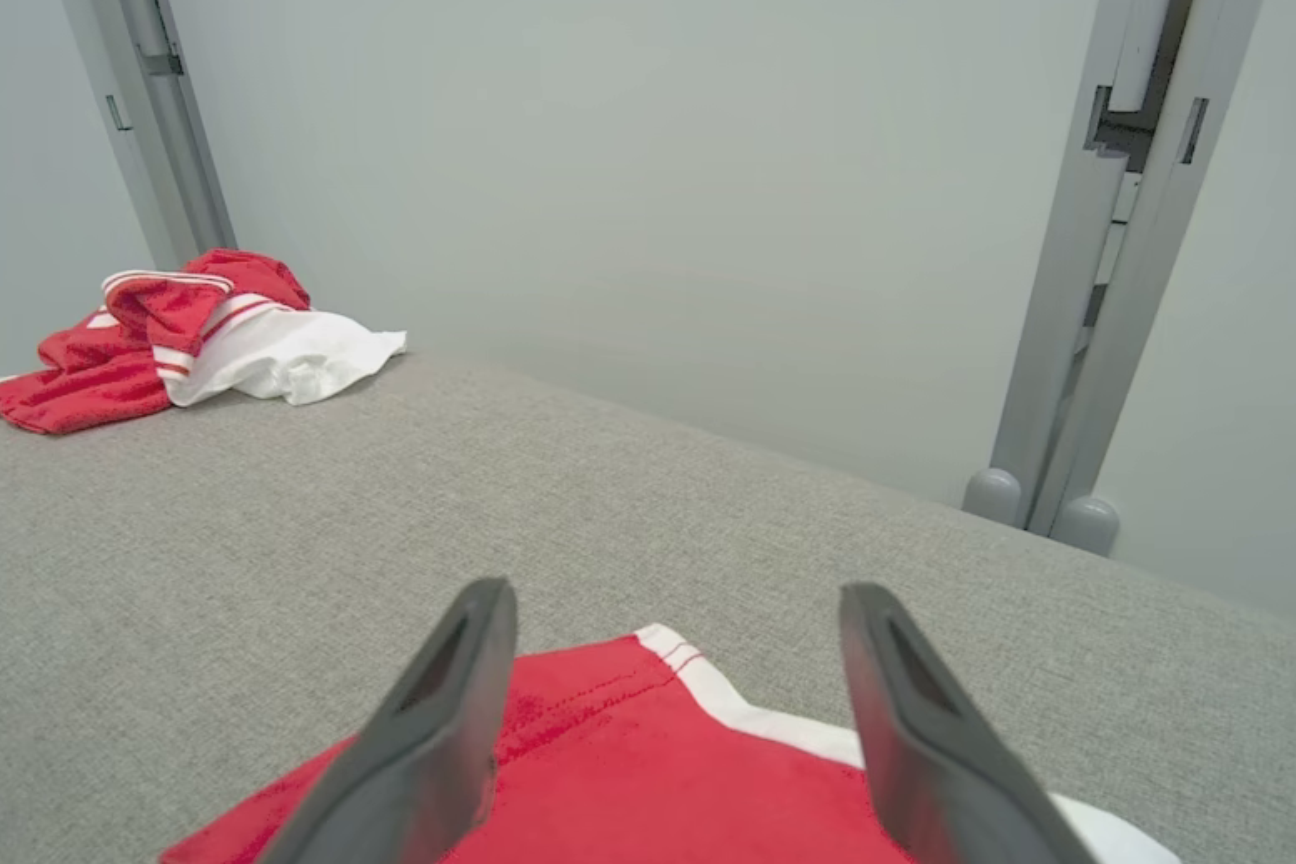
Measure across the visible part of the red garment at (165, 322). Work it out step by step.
Actual size ≈ 17.6 cm
Edges: (20, 426), (261, 255)
Size in the image = sqrt((261 - 20)^2 + (426 - 255)^2) = 296 px
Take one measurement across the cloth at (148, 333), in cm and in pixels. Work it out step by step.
Actual size ≈ 7.4 cm
Edges: (141, 270), (158, 409)
Size in the image = sqrt((158 - 141)^2 + (409 - 270)^2) = 140 px
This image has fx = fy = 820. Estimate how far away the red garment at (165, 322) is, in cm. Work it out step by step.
Distance = focal length * actual size / size in the image = 820 * 17.6 / 296 = 48.8 cm
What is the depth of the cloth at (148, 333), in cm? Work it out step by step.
Distance = focal length * actual size / size in the image = 820 * 7.4 / 140 = 43.3 cm
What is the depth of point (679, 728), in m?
0.242
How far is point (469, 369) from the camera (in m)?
0.517
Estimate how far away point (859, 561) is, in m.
0.321
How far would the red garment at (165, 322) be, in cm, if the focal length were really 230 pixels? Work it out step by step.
Distance = focal length * actual size / size in the image = 230 * 17.6 / 296 = 13.7 cm
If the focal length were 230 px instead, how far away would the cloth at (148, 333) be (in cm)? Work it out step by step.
Distance = focal length * actual size / size in the image = 230 * 7.4 / 140 = 12.2 cm
